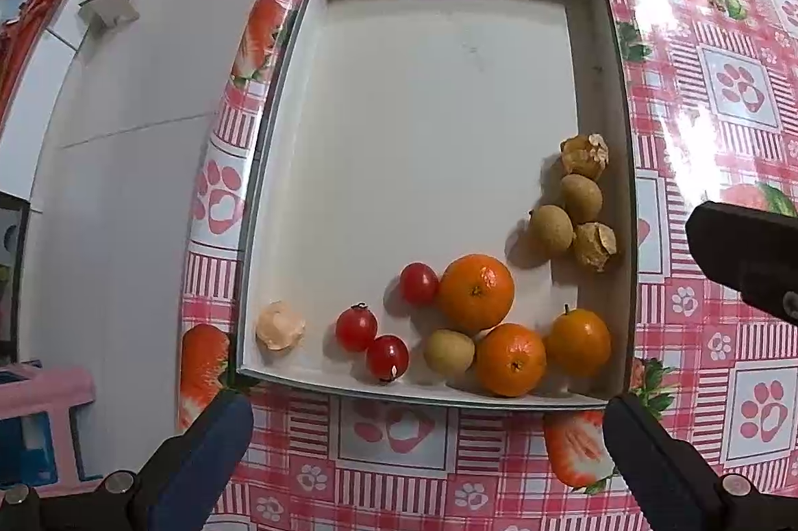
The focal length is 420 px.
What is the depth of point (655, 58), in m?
0.251
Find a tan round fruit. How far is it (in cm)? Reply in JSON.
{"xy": [449, 352], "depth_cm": 21.3}
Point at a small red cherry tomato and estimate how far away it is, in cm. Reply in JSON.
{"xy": [419, 284], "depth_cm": 22.4}
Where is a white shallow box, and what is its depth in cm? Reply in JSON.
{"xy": [430, 87], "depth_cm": 25.8}
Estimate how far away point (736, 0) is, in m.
0.251
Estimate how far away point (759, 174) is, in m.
0.232
